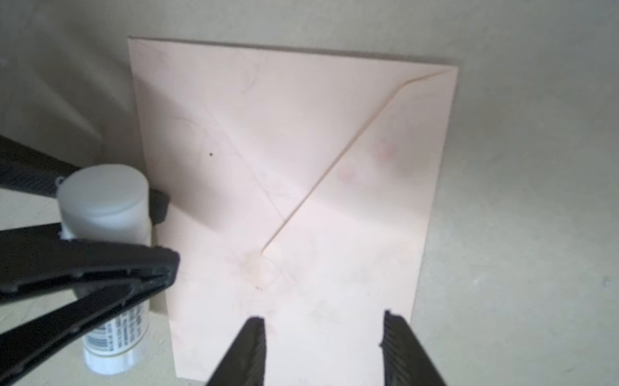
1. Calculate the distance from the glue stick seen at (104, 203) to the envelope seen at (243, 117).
5 centimeters
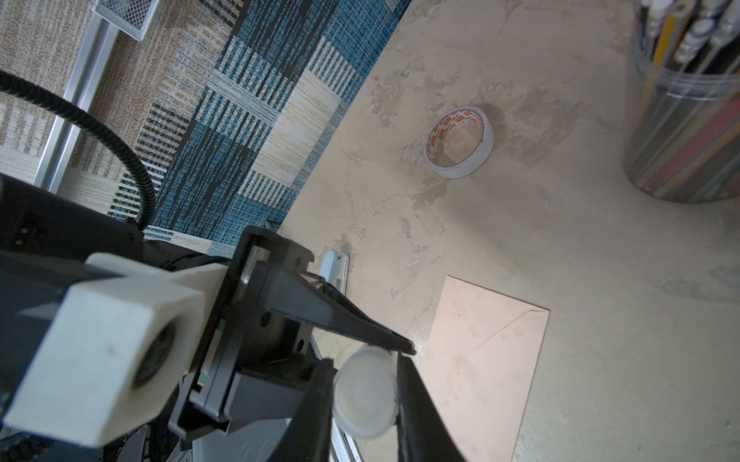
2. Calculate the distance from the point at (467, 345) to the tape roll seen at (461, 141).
25 centimeters
